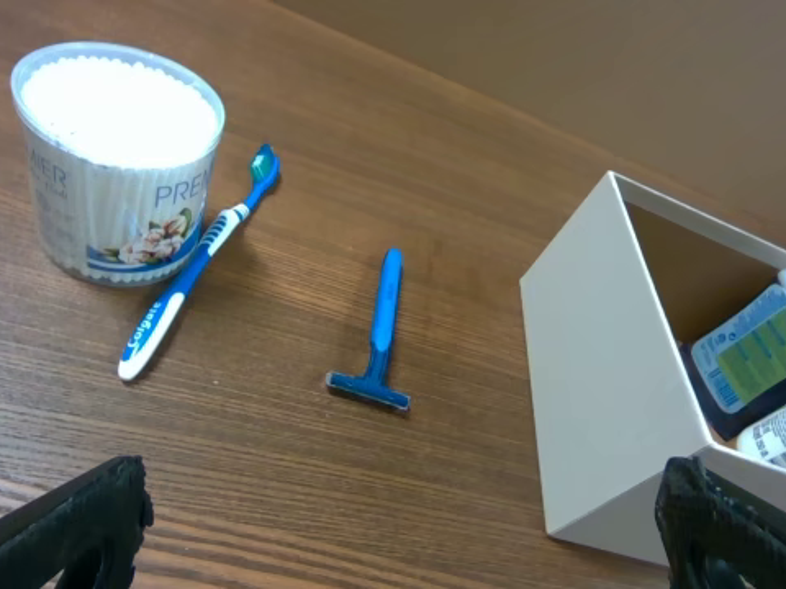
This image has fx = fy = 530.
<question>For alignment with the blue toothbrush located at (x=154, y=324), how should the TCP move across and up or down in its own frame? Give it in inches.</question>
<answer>Left: 4.5 inches, down: 1.8 inches.</answer>
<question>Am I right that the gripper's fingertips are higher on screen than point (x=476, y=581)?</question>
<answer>Yes.</answer>
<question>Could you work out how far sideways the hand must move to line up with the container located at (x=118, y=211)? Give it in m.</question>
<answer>Left: 0.119 metres.</answer>
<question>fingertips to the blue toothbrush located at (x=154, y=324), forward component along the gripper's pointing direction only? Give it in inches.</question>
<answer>5.5 inches.</answer>
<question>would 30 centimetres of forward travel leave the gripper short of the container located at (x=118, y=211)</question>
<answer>No.</answer>
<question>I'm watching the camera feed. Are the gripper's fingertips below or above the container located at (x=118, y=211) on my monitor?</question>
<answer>Below.</answer>
